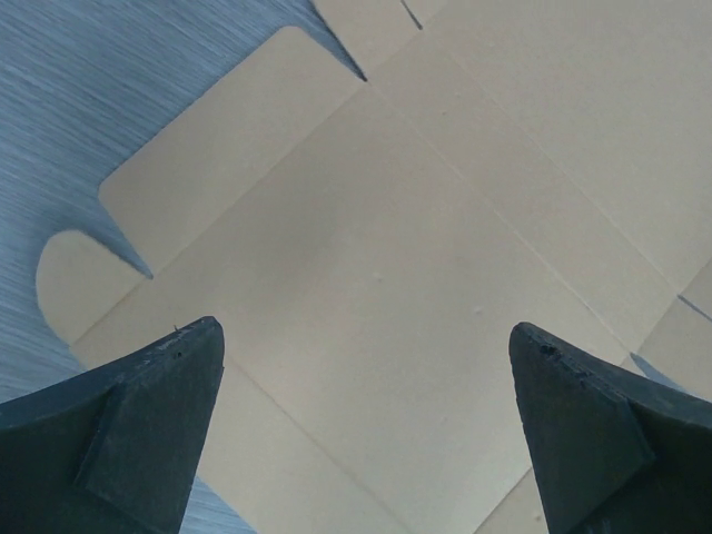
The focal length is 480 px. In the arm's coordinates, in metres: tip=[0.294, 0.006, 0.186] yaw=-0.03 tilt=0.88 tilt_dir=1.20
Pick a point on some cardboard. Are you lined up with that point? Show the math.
Cardboard: at (492, 189)
Going straight down, the gripper lands at: (267, 283)
Error right in the image ≈ 0.166 m
Error up in the image ≈ 0.066 m
Image right, in the arm's axes = (cos(yaw), sin(yaw)) = (cos(-0.03), sin(-0.03)) = (1.000, -0.030)
Image up, in the arm's axes = (-sin(yaw), cos(yaw)) = (0.030, 1.000)
Move = error right · image right + error up · image up = 0.166 · (1.000, -0.030) + 0.066 · (0.030, 1.000) = (0.168, 0.061) m
Goal = tip + move = (0.294, 0.006) + (0.168, 0.061) = (0.462, 0.067) m
Distance to move = √(0.168² + 0.061²) = 0.179 m
Lined up (within 0.02 m)? 0.179 ≥ 0.02, so no
